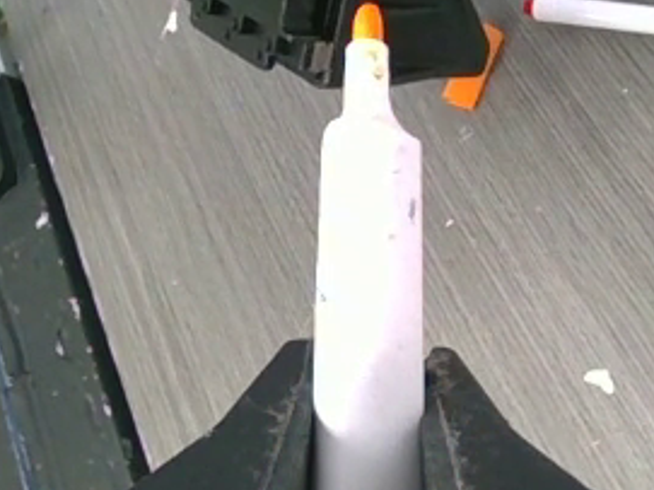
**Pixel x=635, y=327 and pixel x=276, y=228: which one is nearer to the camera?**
Pixel x=635, y=327 is closest.

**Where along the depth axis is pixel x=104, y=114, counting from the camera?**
It's roughly 52.1 cm from the lens.

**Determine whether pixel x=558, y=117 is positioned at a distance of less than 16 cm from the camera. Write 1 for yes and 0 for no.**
0

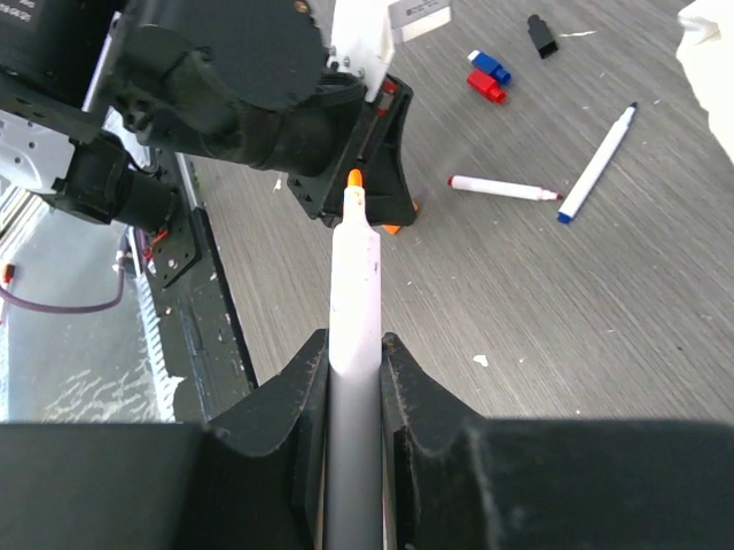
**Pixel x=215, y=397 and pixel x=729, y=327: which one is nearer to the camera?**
Pixel x=729, y=327 is closest.

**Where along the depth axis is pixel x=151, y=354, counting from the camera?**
It's roughly 54.7 cm from the lens.

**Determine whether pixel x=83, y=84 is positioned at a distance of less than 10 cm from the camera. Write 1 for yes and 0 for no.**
0

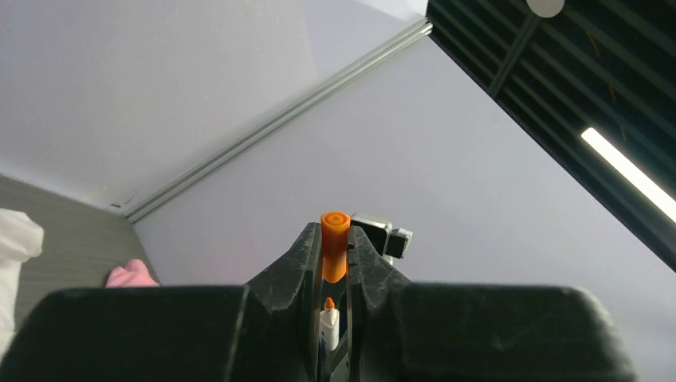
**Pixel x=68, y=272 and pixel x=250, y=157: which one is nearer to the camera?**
Pixel x=68, y=272 is closest.

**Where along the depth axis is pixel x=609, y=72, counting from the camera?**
It's roughly 182.9 cm from the lens.

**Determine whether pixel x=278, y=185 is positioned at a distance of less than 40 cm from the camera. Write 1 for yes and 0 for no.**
0

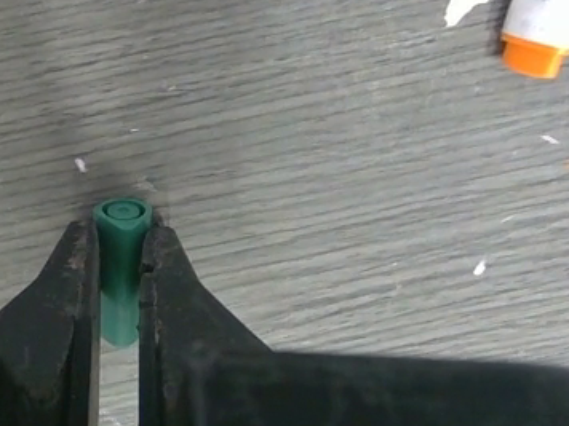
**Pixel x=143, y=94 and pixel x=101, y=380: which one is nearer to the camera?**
Pixel x=143, y=94 is closest.

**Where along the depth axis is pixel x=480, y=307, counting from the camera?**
It's roughly 17.9 cm from the lens.

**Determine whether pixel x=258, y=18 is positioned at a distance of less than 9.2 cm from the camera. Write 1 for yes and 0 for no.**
0

